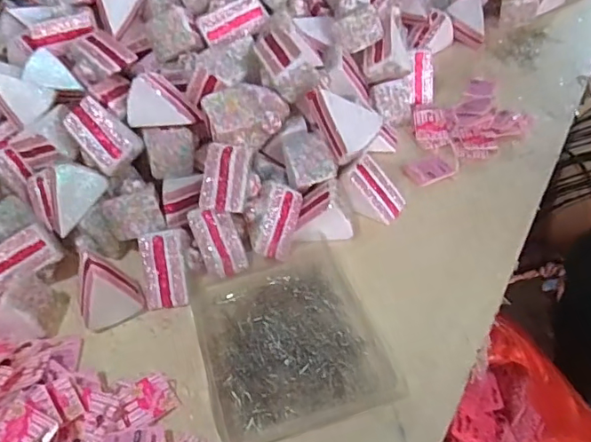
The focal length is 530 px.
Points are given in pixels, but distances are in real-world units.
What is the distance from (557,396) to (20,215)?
753mm

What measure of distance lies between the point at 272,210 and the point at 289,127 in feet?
0.444

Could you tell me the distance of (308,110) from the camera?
733 millimetres

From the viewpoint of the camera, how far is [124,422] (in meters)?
0.520

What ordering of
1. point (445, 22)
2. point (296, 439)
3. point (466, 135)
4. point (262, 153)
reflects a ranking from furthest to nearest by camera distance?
point (445, 22) → point (466, 135) → point (262, 153) → point (296, 439)

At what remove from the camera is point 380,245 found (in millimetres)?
687

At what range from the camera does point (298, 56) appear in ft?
2.211

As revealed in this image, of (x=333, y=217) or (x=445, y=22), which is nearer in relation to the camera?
(x=333, y=217)

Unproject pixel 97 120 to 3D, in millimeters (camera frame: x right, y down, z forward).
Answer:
(-249, -126, 663)

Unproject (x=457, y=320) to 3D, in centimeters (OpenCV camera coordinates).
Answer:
(18.1, 11.2, 58.5)

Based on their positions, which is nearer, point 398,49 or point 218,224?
point 218,224

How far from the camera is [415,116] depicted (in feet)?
2.838

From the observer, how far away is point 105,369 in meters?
0.571

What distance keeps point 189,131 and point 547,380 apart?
0.581m

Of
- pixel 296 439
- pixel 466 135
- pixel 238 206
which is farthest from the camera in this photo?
pixel 466 135

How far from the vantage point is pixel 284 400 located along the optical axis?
52.9 centimetres

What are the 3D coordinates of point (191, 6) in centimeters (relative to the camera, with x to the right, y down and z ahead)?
(-15.2, -31.4, 78.0)

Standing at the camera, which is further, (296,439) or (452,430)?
(452,430)

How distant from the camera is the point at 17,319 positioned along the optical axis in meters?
0.571

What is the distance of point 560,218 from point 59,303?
28.98 inches

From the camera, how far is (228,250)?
2.139ft

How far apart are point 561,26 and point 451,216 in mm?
706

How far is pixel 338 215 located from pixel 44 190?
0.403 m
